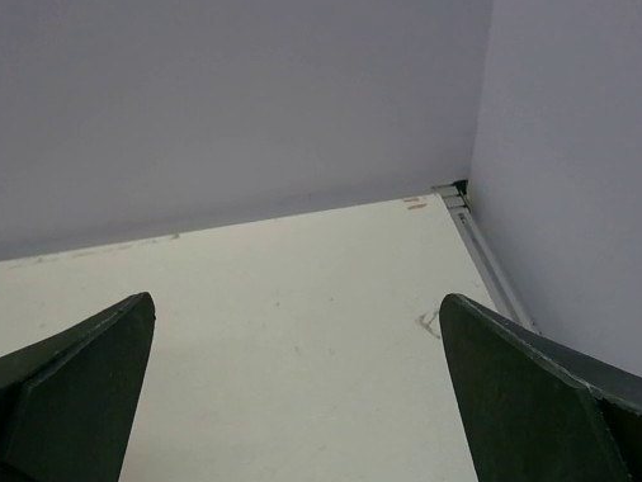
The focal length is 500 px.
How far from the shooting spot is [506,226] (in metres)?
0.73

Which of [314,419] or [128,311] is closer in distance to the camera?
[128,311]

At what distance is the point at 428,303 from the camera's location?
67.1 cm

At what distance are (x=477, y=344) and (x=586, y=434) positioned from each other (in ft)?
0.15

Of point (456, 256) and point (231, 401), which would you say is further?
point (456, 256)

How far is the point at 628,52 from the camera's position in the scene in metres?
0.43

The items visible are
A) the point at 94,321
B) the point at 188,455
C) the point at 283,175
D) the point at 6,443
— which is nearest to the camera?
the point at 6,443

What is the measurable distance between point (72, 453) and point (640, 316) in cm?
50.9

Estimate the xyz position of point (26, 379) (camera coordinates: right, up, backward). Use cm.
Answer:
(-4.9, -2.3, -8.1)

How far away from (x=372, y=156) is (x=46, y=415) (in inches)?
29.50

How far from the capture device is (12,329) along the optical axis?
27.66 inches

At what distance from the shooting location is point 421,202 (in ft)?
2.71

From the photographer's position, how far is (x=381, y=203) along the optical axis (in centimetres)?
83.2

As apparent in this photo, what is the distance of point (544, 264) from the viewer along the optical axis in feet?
2.08

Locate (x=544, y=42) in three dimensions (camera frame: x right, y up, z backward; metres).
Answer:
(0.248, 0.220, -0.562)

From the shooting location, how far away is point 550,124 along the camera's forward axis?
1.897ft

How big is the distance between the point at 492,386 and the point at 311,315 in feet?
1.87

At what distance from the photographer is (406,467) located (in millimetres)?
518

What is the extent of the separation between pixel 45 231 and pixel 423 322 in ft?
2.08

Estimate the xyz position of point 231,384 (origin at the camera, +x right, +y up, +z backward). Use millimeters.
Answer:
(-110, -177, -606)

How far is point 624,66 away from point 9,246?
0.90 metres

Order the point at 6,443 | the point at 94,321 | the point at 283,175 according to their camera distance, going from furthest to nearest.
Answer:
the point at 283,175, the point at 94,321, the point at 6,443

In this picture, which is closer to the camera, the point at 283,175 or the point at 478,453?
the point at 478,453
